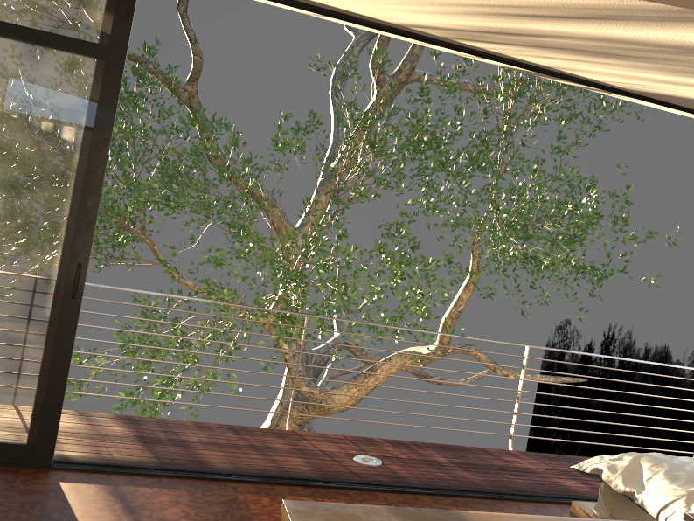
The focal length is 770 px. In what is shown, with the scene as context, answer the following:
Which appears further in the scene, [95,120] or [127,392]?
[127,392]

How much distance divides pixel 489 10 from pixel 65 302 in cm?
242

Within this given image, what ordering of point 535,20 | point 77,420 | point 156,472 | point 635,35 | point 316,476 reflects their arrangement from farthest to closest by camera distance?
1. point 77,420
2. point 316,476
3. point 156,472
4. point 535,20
5. point 635,35

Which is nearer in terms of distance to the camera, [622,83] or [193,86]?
[622,83]

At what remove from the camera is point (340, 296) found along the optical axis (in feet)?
24.1

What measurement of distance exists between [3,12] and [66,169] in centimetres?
76

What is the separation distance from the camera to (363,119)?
26.4 feet

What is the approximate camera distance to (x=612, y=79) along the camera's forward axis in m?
4.01

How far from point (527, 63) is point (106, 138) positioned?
2.26 metres

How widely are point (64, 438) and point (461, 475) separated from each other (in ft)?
7.51

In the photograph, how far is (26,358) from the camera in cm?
383

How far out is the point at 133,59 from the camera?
11.6 meters

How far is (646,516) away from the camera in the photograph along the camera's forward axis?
3339 millimetres

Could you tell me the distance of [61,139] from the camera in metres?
3.77

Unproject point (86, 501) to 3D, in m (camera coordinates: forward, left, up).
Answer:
(3.58, 1.15, -1.06)

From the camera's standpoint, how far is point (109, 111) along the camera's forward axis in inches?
150

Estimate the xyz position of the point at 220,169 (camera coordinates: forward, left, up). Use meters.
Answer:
(8.31, 1.33, 0.97)

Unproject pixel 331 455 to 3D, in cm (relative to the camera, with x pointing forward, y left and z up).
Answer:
(477, 9, -118)

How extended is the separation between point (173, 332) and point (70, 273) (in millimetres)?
4506

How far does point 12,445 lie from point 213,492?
37.9 inches

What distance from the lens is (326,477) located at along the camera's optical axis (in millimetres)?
4356

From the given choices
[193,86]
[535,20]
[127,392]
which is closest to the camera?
[535,20]

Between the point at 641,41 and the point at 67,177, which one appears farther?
the point at 67,177
